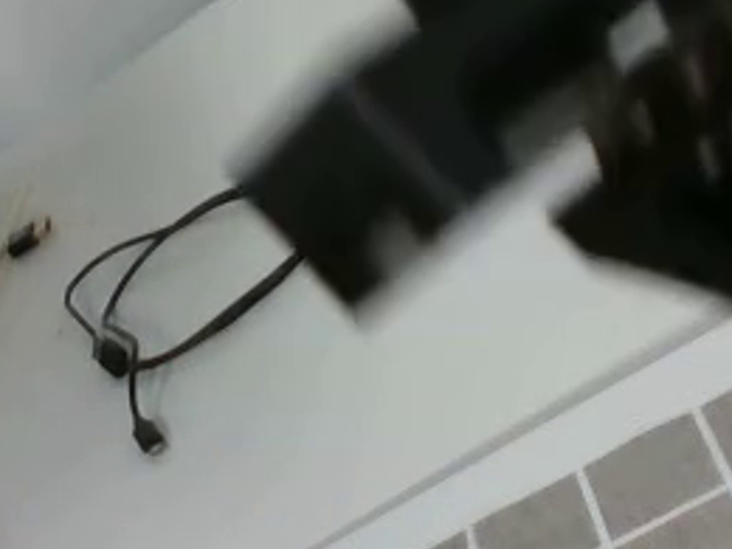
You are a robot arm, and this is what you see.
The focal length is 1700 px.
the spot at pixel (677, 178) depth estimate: 18.8 centimetres
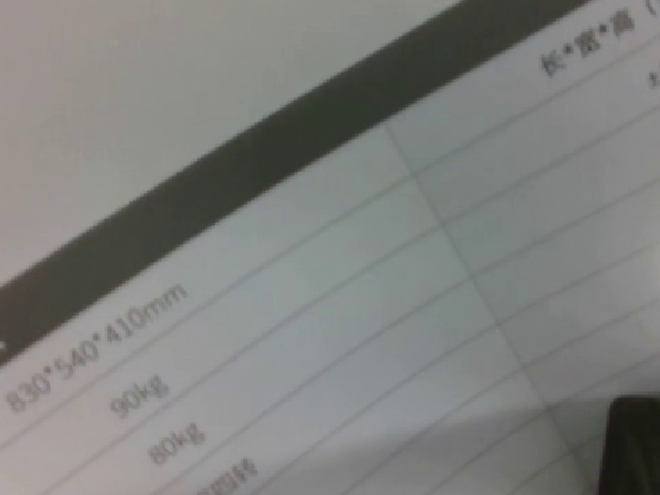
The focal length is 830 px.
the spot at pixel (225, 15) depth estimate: 10.7 centimetres
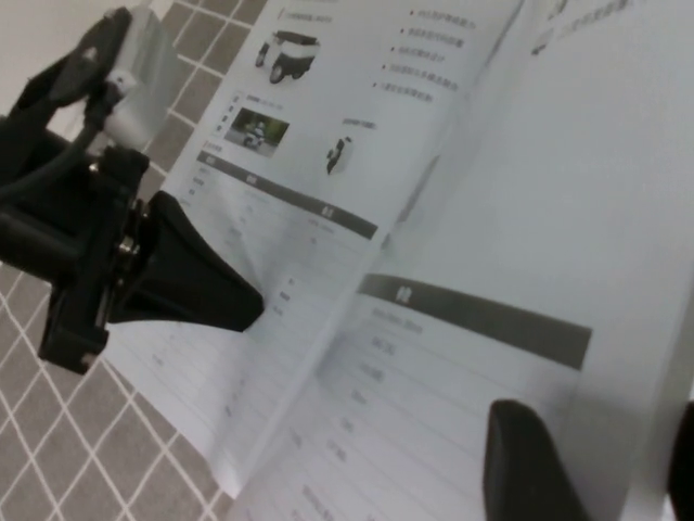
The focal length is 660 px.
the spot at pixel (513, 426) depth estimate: 10.5 centimetres
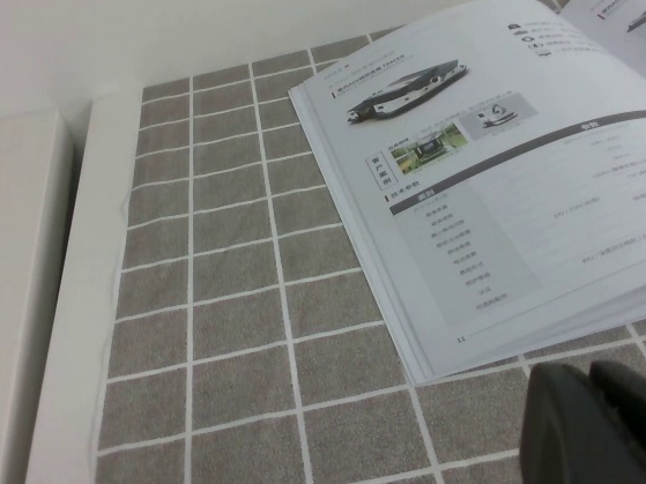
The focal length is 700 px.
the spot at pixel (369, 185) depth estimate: 41.6 centimetres
